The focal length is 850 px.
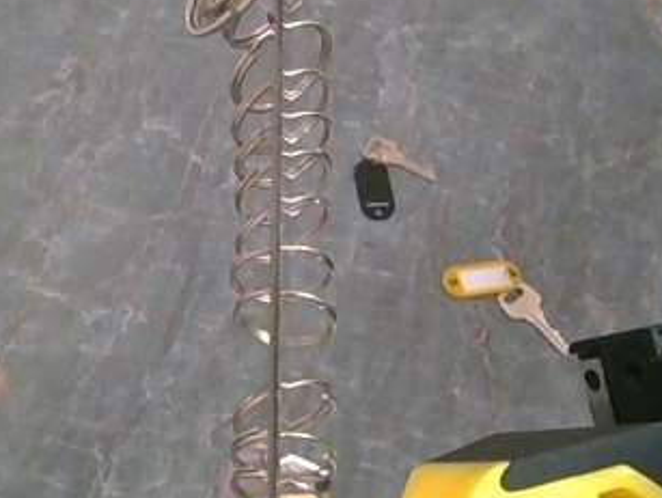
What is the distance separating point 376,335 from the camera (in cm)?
50.5

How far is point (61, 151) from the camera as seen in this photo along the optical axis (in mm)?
557

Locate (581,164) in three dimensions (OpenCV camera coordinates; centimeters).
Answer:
(17.2, -5.8, 60.3)

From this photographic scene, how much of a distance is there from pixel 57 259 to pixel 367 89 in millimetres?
257

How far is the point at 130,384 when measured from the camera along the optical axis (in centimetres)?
46.8

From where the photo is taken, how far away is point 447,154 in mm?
595

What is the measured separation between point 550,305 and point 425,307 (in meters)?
0.078

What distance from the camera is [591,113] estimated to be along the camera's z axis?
2.079 feet

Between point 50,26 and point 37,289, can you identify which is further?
point 50,26

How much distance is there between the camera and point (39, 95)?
0.583 metres

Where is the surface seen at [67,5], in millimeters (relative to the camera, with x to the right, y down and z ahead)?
(-204, -189, 640)

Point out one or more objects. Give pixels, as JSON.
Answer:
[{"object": "keyring", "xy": [376, 190]}]

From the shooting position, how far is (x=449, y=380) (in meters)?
0.494

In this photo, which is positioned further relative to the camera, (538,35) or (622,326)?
(538,35)

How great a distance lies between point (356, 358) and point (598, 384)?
272mm

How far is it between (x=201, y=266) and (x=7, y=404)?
0.140 metres

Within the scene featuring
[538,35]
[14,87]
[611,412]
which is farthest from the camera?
[538,35]

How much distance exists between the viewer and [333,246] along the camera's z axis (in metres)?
0.538
